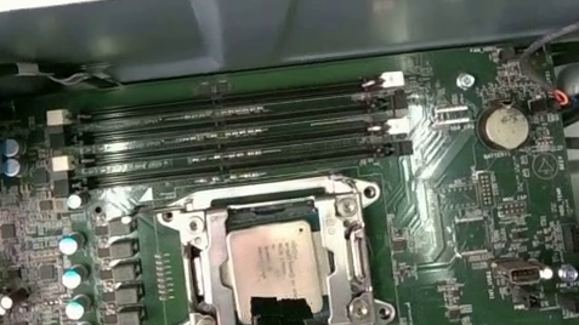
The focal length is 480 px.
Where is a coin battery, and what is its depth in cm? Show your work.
Pixel: (500, 126)
Edges: (477, 125), (529, 125)
Size in pixels = 529 - 477 = 52 px
Actual size ≈ 2.3 cm
Depth = focal length · actual size / size in pixels = 480 · 2.3 / 52 = 21.2 cm
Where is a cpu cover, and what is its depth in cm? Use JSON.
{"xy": [197, 246], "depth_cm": 21.9}
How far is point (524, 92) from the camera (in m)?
0.228
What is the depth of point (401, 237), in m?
0.223
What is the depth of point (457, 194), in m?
0.224
